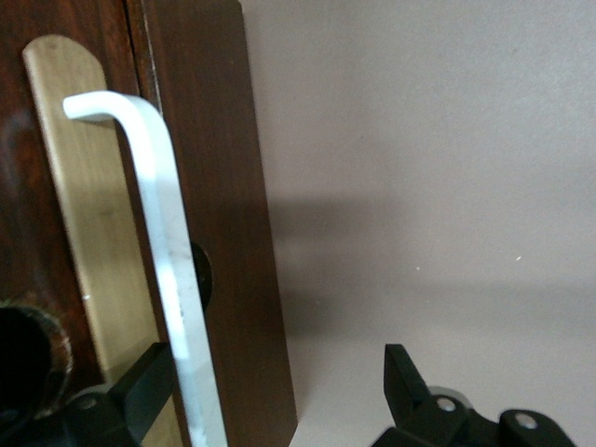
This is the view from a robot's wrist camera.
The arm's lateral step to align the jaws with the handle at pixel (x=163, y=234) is 0.036 metres left.
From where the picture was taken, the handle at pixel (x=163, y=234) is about 0.121 metres away.
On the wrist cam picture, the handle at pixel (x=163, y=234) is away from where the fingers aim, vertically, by 0.063 metres up.
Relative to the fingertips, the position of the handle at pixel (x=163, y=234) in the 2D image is higher.
